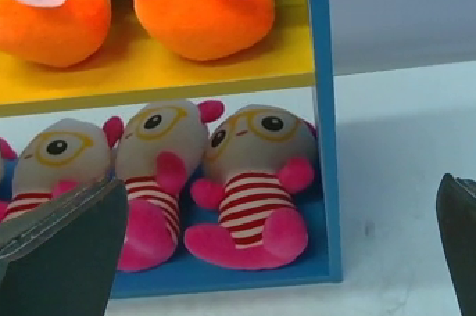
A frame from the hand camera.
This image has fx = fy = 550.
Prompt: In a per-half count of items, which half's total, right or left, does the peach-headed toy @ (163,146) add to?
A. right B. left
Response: B. left

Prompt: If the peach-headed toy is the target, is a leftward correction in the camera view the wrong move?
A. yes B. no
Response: B. no

